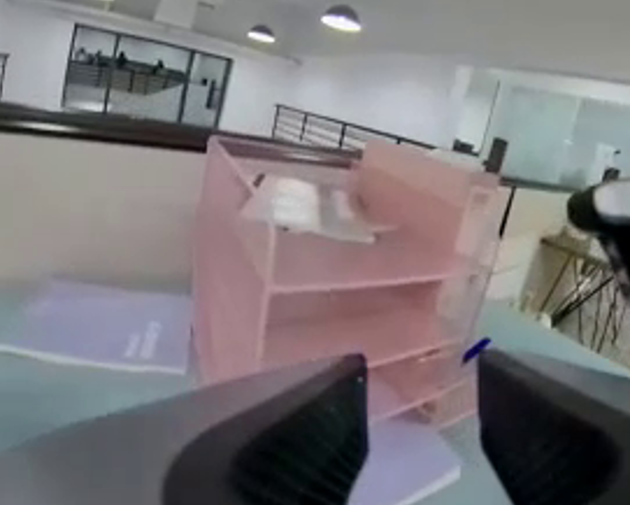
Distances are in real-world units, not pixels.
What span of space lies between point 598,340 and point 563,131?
3.67m

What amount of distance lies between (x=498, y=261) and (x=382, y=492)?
876mm

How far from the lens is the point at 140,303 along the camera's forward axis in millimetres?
569

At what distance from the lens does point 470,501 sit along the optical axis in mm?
333

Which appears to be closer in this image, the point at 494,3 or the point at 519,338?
the point at 519,338

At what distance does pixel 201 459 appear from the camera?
0.181 ft

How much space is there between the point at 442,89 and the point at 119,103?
567.2 cm

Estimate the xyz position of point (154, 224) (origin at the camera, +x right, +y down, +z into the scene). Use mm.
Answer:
(-278, -41, 607)

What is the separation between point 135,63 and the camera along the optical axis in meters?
5.71

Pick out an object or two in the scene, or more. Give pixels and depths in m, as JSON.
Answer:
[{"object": "lavender notebook", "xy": [412, 475], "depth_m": 0.366}]

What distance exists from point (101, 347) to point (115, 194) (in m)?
0.24

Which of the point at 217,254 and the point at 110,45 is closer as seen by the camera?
the point at 217,254

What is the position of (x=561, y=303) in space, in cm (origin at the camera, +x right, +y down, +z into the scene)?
(148.1, 37.8, 181.9)

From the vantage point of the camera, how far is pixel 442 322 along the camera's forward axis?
0.38m

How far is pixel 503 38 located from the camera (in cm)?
313.1

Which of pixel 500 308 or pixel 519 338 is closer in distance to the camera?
pixel 519 338

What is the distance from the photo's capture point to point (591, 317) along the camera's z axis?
2064mm

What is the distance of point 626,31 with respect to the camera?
2048mm
